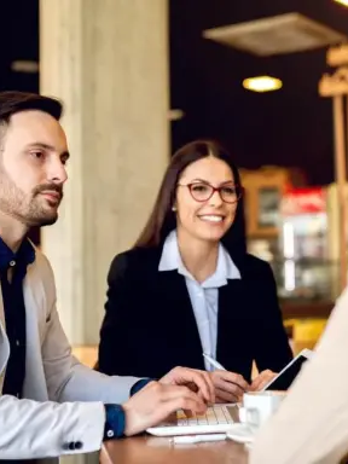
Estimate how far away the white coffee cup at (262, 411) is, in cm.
142.0
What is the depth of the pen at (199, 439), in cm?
143.3
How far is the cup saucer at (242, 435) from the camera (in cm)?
140.6
